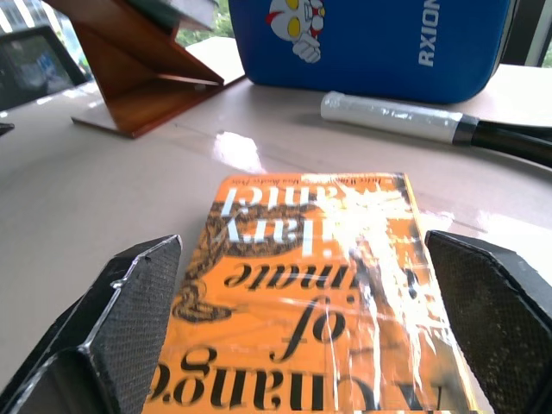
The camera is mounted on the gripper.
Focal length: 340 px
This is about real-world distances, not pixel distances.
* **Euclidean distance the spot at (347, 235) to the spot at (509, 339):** 5 in
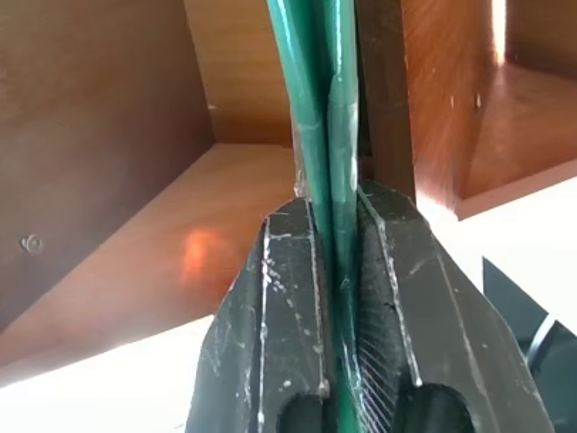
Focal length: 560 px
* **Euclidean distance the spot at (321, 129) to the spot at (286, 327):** 1 in
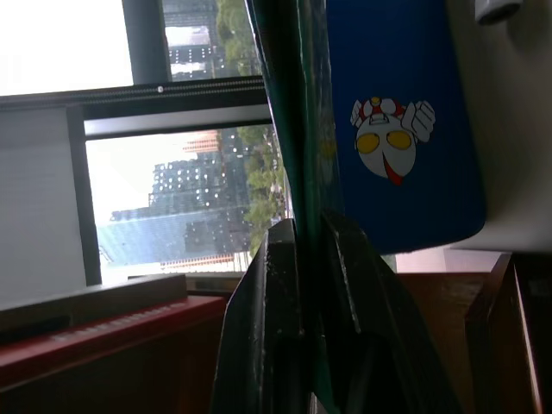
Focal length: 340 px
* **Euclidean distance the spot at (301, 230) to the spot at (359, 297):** 1 in
